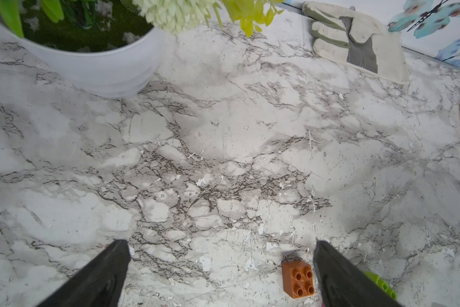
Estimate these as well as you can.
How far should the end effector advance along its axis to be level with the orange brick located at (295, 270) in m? 0.084 m.
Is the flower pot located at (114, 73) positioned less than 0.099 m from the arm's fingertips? No.
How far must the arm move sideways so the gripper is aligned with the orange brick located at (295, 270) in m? Right: 0.098 m.
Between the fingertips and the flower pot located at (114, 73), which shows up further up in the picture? The flower pot located at (114, 73).
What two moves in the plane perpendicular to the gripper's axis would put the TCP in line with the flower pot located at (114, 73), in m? Left: 0.087 m / up: 0.063 m.
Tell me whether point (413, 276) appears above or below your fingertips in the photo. Below.
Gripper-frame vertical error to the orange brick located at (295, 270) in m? Down: 0.159 m.
